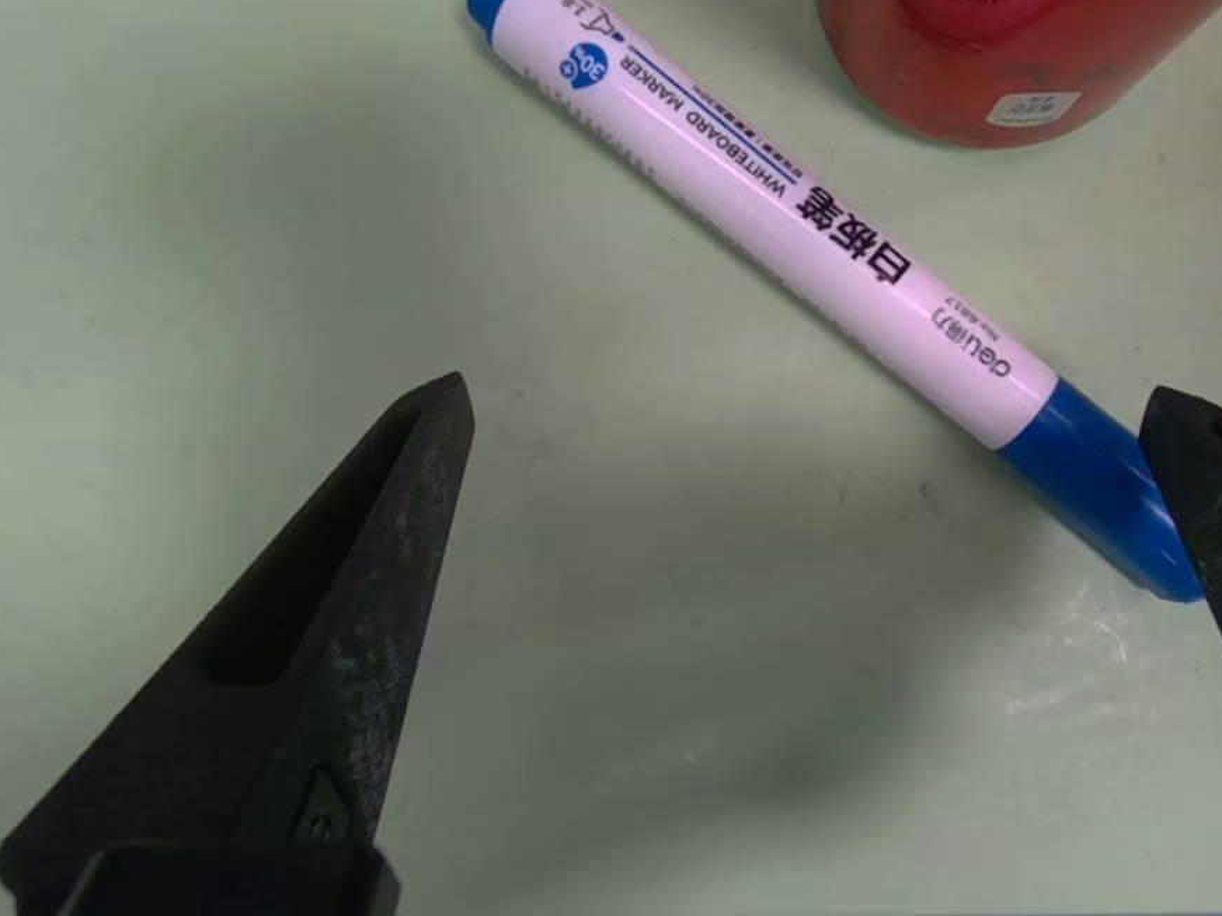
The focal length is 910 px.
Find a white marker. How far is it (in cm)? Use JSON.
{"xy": [791, 225], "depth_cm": 13.4}
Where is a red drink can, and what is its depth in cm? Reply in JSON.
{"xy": [1002, 13], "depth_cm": 10.3}
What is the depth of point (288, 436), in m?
0.150
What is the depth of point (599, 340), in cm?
14.9
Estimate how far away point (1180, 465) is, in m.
0.113
